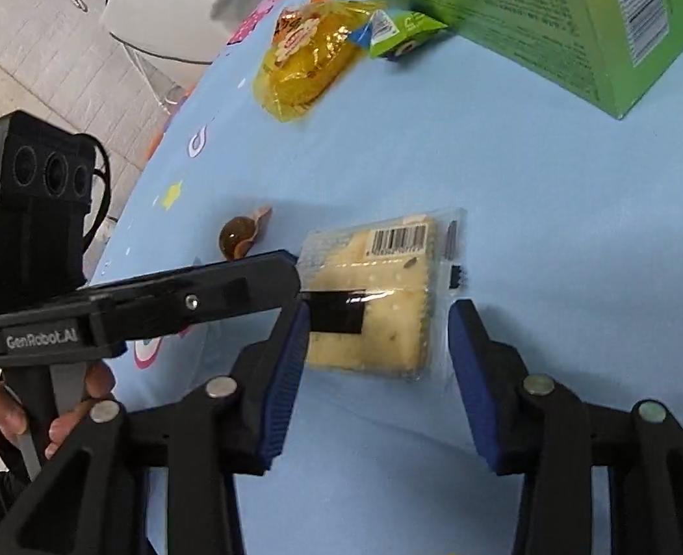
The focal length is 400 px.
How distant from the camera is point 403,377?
0.133 metres

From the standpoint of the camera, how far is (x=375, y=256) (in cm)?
15.4

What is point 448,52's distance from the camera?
18.8 cm

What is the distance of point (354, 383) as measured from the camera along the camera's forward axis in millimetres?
150

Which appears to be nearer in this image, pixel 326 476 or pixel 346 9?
pixel 326 476

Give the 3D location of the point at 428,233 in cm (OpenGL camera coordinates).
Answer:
(3.2, 1.6, -14.4)

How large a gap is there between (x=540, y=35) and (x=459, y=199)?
7.2 cm

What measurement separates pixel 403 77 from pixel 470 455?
0.638ft

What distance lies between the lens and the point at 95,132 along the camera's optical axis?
3.050 ft

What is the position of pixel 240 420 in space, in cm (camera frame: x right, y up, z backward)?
(-2.2, -3.1, -8.0)

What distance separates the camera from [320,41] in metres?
0.234

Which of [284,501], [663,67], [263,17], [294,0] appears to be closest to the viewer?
[663,67]

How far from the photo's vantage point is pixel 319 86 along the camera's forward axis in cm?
25.0

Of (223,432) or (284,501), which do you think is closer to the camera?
(223,432)

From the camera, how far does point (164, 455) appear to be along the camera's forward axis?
0.074m

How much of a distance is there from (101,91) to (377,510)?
3.989ft

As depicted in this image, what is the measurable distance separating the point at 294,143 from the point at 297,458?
0.630 ft
